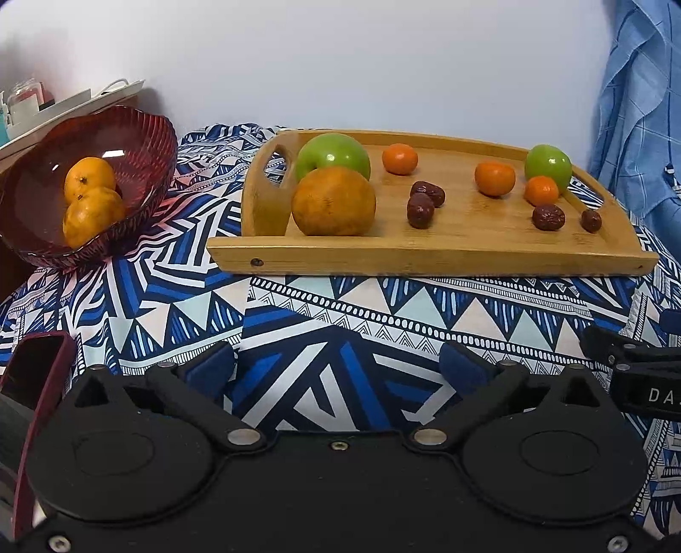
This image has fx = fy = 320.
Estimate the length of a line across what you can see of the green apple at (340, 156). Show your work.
Real size ≈ 5.3 cm
Edges: (297, 157), (368, 156)
Apparent size = √((368 - 297)² + (157 - 156)²) = 71 px
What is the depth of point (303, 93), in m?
0.501
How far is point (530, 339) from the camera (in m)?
0.157
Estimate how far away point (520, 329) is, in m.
0.163
